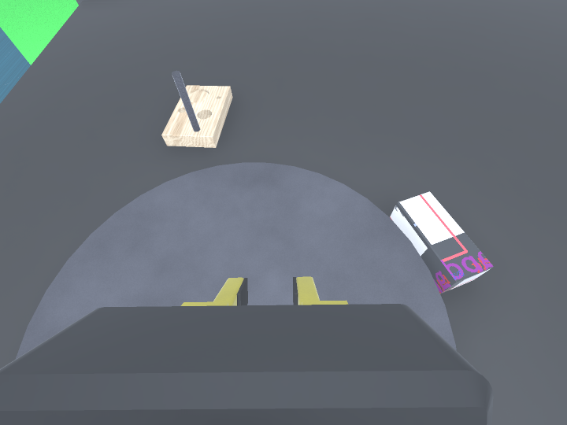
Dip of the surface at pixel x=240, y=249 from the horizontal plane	0 degrees
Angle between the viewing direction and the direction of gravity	34 degrees
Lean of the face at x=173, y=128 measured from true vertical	90 degrees
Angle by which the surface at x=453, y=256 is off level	0 degrees
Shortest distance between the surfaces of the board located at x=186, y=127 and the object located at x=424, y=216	186 mm
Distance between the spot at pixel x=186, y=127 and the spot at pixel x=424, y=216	241 mm
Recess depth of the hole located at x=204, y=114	6 mm
